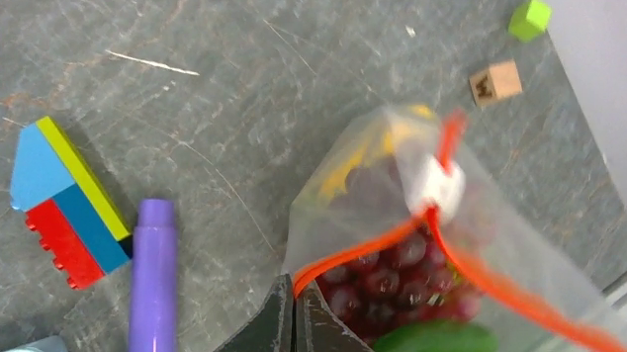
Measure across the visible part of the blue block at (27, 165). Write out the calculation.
Physical size ≈ 3.9 cm
Edges: (17, 146), (46, 199)
Size in the image = √((46 - 17)² + (199 - 146)²) = 60 px
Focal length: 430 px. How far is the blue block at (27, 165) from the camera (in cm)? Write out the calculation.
Depth = focal length · physical size / size in the image = 430 · 3.9 / 60 = 27.9 cm
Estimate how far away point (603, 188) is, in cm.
45.2
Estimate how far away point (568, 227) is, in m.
0.44
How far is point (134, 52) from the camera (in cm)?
33.0
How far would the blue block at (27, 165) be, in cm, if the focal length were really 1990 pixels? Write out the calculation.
Depth = focal length · physical size / size in the image = 1990 · 3.9 / 60 = 129.3 cm
